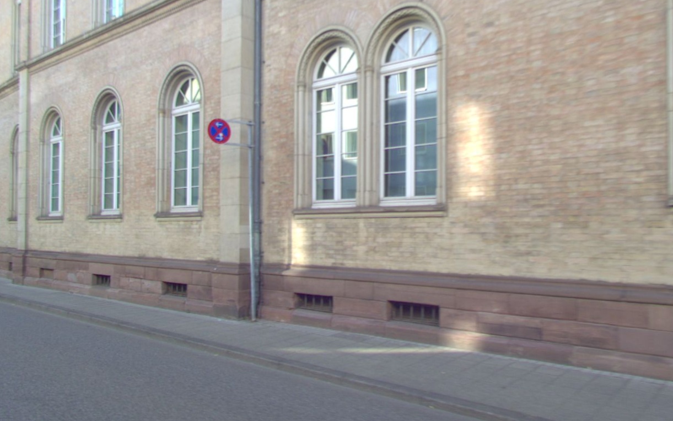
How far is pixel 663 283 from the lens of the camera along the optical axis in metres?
5.52

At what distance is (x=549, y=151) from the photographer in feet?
20.8

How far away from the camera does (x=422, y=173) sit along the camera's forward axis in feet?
26.4

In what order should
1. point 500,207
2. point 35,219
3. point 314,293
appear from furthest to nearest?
point 35,219, point 314,293, point 500,207

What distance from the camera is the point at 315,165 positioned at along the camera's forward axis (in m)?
9.03

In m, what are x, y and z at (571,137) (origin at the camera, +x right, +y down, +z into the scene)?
(2.64, -0.80, 6.14)

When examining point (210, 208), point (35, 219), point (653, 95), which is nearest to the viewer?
point (653, 95)

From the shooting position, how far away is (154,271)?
35.8ft

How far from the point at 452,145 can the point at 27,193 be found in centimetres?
1288

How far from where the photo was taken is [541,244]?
20.8ft

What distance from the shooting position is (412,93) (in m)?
7.84

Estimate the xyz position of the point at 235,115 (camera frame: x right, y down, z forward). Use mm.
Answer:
(-1698, -1541, 9244)

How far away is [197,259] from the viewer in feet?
33.2

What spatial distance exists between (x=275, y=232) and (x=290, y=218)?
0.41m

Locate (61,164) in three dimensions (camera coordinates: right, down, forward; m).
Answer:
(-7.21, -1.16, 14.54)

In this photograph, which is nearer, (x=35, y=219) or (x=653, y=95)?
(x=653, y=95)

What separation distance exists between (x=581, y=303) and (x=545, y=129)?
1.95m

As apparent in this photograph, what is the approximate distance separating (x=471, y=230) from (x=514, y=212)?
611 millimetres

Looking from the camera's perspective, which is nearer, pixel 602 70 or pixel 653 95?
pixel 653 95

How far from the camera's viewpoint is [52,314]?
10955mm

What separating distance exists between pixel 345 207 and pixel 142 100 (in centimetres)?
555

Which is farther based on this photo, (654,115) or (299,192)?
(299,192)

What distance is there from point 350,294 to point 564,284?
9.99ft
